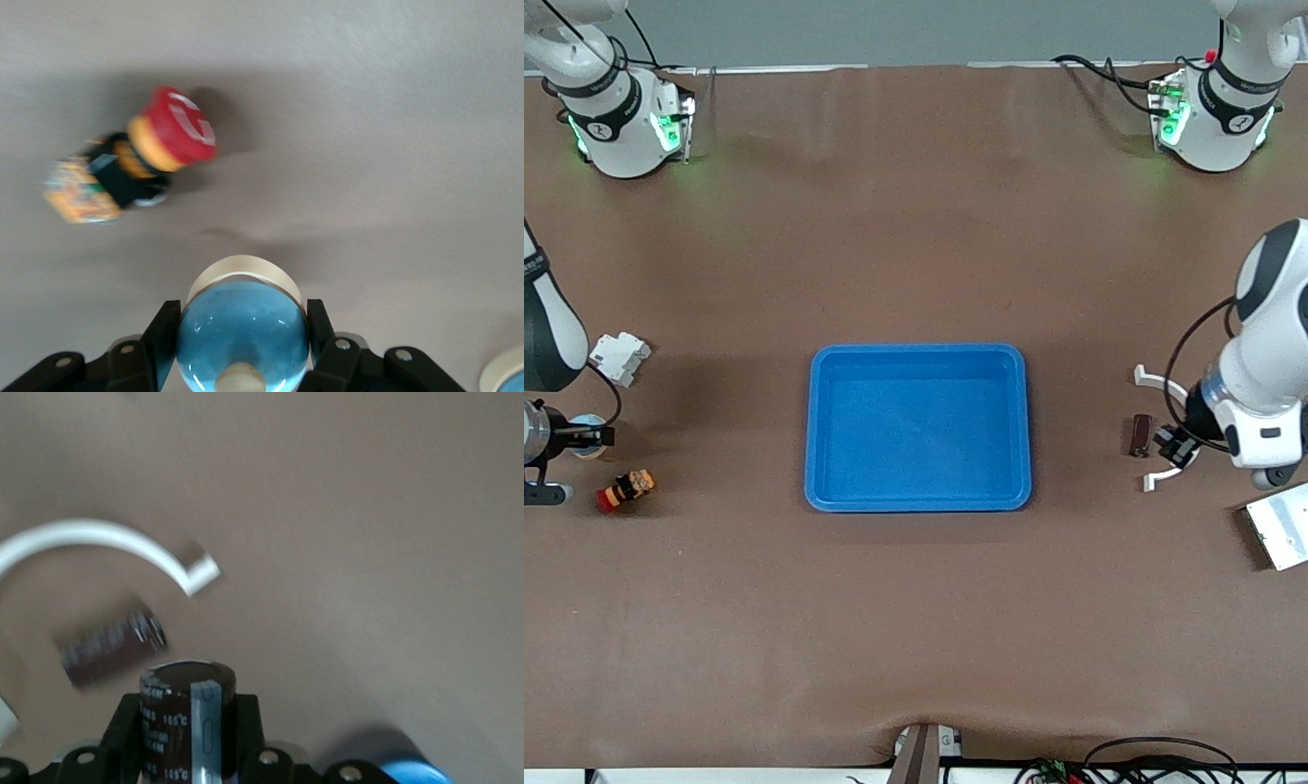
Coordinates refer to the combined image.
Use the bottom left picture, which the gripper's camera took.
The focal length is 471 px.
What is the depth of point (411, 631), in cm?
32.9
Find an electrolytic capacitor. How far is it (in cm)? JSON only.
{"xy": [184, 749], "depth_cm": 13.3}
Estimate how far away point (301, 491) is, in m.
0.307
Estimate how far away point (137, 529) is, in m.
0.304
